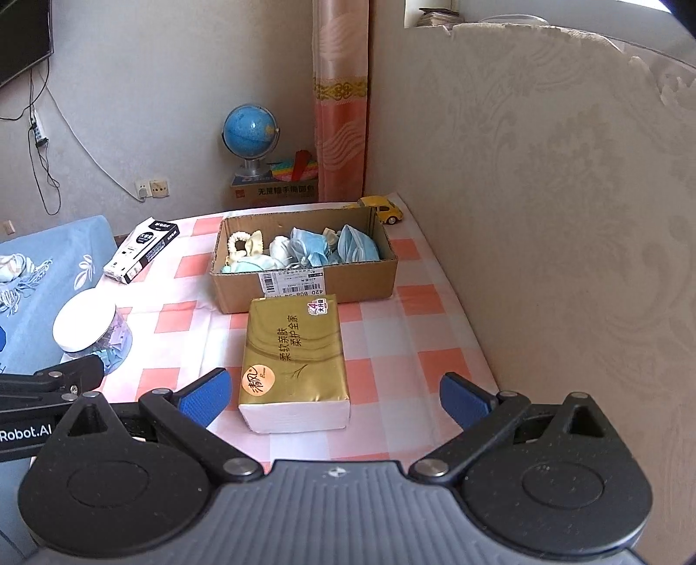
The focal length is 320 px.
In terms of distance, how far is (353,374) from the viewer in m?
0.353

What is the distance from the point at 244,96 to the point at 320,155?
52.1cm

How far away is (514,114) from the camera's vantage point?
26.0 centimetres

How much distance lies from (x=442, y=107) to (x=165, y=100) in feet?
3.952

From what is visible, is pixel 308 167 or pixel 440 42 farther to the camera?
pixel 308 167

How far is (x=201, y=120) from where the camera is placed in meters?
1.135

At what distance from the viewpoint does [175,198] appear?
1361 millimetres

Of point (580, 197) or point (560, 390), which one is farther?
point (560, 390)

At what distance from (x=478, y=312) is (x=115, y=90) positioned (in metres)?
1.556

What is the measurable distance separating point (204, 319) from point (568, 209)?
434 mm

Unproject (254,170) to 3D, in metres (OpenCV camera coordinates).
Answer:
(-0.336, -0.515, 1.206)

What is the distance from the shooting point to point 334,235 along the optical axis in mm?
473

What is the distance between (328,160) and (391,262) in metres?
0.662

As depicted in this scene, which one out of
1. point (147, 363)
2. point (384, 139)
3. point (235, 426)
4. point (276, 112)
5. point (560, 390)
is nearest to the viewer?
point (560, 390)

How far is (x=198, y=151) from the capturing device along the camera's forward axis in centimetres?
122.7

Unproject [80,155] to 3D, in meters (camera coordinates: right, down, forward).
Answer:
(-1.237, -0.687, 1.075)

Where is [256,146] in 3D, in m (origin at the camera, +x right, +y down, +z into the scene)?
(-0.301, -0.565, 1.089)

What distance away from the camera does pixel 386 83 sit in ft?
2.169

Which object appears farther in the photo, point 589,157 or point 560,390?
point 560,390

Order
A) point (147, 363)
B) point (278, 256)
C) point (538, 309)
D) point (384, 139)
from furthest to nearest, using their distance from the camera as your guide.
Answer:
point (384, 139) > point (278, 256) > point (147, 363) > point (538, 309)

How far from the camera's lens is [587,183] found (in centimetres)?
18.7

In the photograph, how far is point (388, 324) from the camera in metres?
0.407

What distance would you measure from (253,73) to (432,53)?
3.099ft
